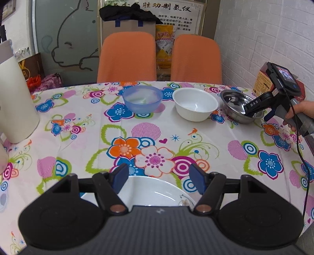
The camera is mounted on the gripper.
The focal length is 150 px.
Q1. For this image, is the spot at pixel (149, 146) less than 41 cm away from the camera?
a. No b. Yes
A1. b

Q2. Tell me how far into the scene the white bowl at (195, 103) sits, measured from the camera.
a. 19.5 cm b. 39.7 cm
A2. b

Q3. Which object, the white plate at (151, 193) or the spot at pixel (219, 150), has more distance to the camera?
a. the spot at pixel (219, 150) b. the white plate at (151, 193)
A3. a

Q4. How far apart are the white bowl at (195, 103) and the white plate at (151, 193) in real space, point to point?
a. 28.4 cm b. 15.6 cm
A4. a

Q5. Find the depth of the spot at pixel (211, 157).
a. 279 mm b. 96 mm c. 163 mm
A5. a

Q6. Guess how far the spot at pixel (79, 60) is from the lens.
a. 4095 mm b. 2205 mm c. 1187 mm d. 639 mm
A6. c

